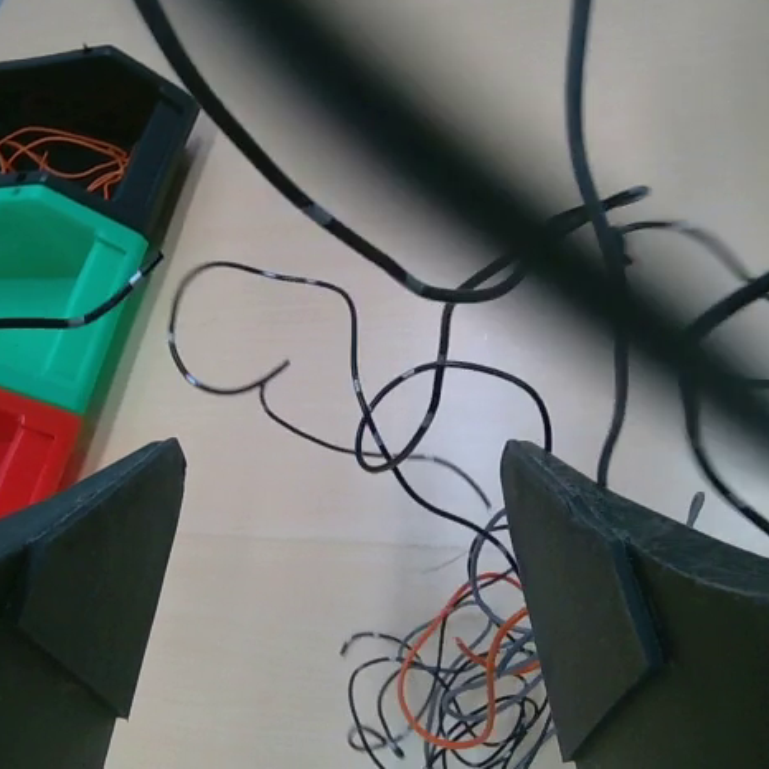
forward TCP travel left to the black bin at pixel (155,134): 12.4 inches
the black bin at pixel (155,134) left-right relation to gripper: Left
